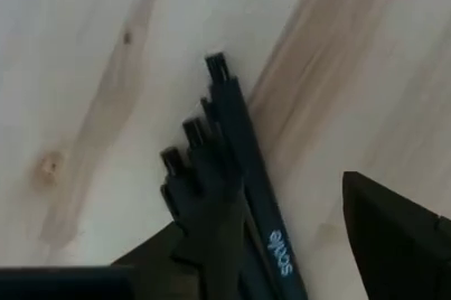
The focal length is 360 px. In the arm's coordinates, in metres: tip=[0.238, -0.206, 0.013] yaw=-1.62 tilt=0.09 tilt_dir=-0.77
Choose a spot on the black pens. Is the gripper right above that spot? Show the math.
Black pens: pixel (247, 157)
Going straight down, the gripper lands at: (281, 156)
Error right in the image ≈ -0.012 m
Error up in the image ≈ 0.002 m
Image right, in the arm's axes = (cos(yaw), sin(yaw)) = (cos(-1.62), sin(-1.62)) = (-0.049, -0.999)
Image up, in the arm's axes = (-sin(yaw), cos(yaw)) = (0.999, -0.049)
Move = error right · image right + error up · image up = -0.012 · (-0.049, -0.999) + 0.002 · (0.999, -0.049) = (0.003, 0.012) m
Target = tip + move = (0.238, -0.206) + (0.003, 0.012) = (0.241, -0.194) m
Length of the move = √(0.003² + 0.012²) = 0.012 m
Lined up (within 0.02 m)? 0.012 < 0.02, so yes
